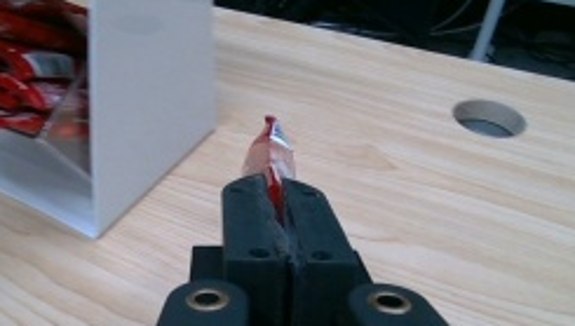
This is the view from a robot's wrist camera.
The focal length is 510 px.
Q: From where this photo was taken, how far away is the box at 149,64?
1: 26.9 cm
2: 16.0 cm
3: 45.2 cm
4: 9.5 cm
A: 1
Q: Verify: pixel 463,207 has smaller depth from the camera than pixel 92,111.
1: Yes
2: No
A: 2
Q: Determine whether pixel 524,165 or pixel 26,34 is closer to the camera.
1: pixel 524,165
2: pixel 26,34
A: 2
Q: i need the depth for pixel 212,160
1: 82.7 cm
2: 52.6 cm
3: 33.4 cm
A: 3
